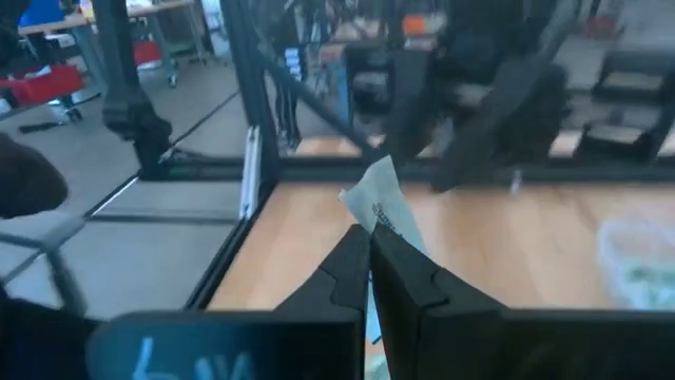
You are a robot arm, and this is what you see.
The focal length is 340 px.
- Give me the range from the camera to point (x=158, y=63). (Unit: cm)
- 491.6 cm
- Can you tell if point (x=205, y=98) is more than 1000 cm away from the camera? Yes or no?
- no
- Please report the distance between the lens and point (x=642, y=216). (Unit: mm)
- 466 mm
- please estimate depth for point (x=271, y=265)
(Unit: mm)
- 455 mm
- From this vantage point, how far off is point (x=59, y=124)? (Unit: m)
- 3.945 m
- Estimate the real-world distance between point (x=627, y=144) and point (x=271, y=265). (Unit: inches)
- 15.1 in
